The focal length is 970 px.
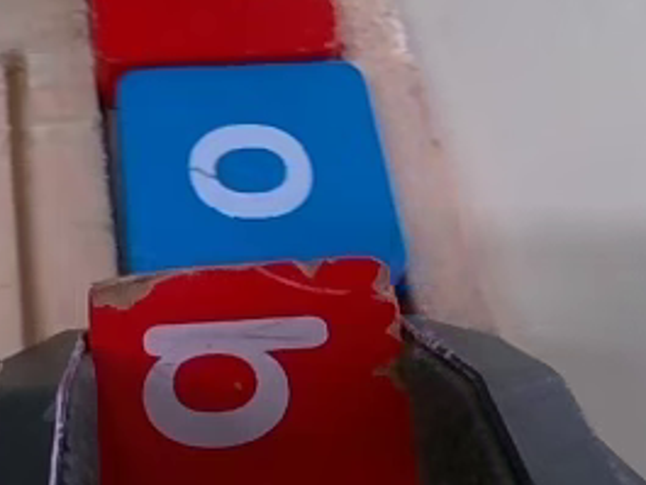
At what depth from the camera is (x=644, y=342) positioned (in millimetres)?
122

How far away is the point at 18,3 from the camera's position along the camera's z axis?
0.130 metres

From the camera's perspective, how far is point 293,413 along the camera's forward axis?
0.301ft

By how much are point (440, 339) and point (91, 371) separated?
0.108 feet

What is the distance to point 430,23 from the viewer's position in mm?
144

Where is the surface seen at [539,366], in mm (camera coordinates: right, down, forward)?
(18, 11, 84)

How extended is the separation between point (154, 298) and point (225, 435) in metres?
0.015

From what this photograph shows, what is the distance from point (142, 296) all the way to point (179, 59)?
0.127 ft

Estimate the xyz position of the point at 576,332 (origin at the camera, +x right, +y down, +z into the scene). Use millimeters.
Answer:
(29, 11, 121)

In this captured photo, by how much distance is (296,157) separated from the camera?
0.382 feet

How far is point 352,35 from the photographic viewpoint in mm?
138

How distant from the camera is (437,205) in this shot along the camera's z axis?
12.6cm

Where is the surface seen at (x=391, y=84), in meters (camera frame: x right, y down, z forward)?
(0.009, -0.021, 0.135)

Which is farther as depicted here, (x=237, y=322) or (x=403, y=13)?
(x=403, y=13)

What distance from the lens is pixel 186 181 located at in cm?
11.2

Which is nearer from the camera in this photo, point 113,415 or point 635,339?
point 113,415

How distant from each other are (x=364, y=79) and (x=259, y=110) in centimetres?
1.5

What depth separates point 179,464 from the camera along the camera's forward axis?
0.089 meters
